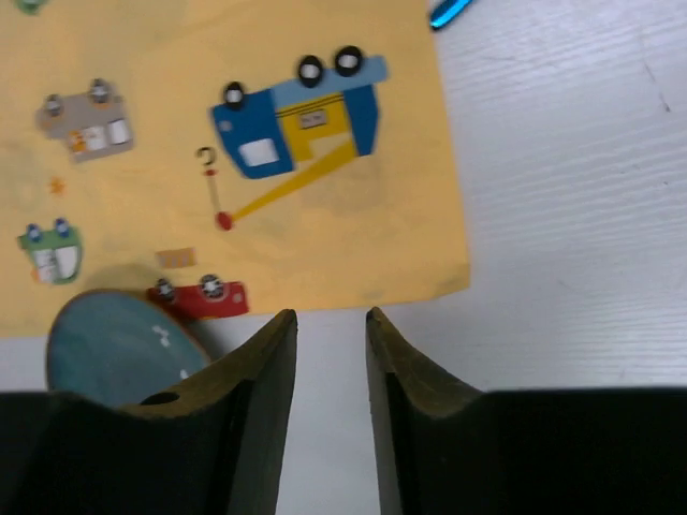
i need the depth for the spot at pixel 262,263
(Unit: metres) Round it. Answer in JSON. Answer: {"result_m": 0.29}
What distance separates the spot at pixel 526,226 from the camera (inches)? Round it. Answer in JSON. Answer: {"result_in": 9}
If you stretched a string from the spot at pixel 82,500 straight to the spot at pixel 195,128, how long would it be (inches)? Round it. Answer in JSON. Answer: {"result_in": 11}
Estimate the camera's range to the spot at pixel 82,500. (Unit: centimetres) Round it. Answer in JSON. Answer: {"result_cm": 3}
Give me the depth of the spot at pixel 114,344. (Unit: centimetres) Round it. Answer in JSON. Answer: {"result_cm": 34}
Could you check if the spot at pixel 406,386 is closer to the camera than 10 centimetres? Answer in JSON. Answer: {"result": true}
